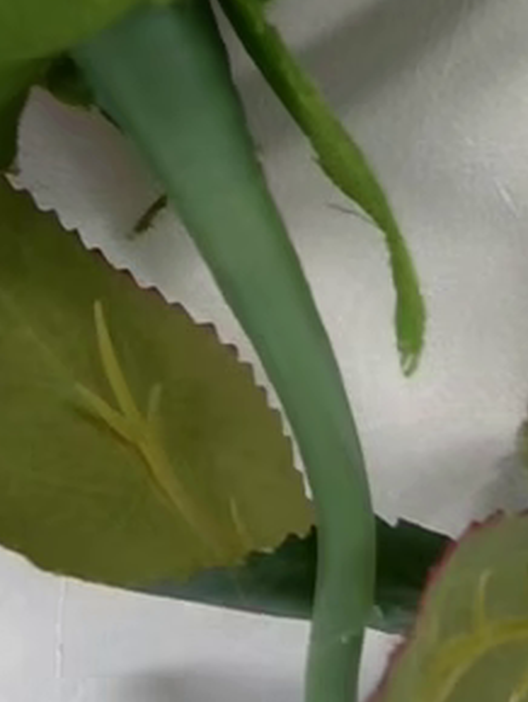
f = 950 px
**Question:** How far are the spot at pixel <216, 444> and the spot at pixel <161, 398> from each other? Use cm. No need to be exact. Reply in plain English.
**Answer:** The spot at pixel <161, 398> lies at a distance from the spot at pixel <216, 444> of about 1 centimeter.

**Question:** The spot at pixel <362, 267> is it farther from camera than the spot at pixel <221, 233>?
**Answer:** yes

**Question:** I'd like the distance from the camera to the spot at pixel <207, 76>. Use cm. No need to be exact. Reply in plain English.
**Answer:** The spot at pixel <207, 76> has a depth from the camera of 6 centimeters.

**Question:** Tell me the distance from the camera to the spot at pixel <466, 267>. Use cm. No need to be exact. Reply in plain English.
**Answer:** Along the camera's viewing axis, the spot at pixel <466, 267> is 10 centimeters out.

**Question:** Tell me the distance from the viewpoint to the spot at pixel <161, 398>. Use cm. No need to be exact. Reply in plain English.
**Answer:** The depth at the spot at pixel <161, 398> is 9 centimeters.

